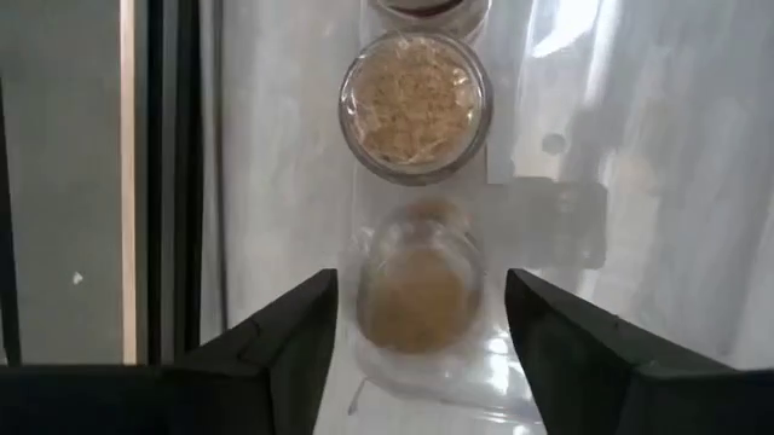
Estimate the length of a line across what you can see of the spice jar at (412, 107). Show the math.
Actual size ≈ 3.5 cm
Edge pixels: (339, 107), (491, 107)
Size in pixels = 491 − 339 = 152 px
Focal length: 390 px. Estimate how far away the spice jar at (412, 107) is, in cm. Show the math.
Depth = focal length × actual size / size in pixels = 390 × 3.5 / 152 = 9.0 cm
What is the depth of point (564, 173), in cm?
14.4
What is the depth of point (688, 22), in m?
0.128
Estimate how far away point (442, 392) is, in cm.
16.9
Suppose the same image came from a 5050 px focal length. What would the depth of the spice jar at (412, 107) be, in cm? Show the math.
Depth = focal length × actual size / size in pixels = 5050 × 3.5 / 152 = 116.3 cm
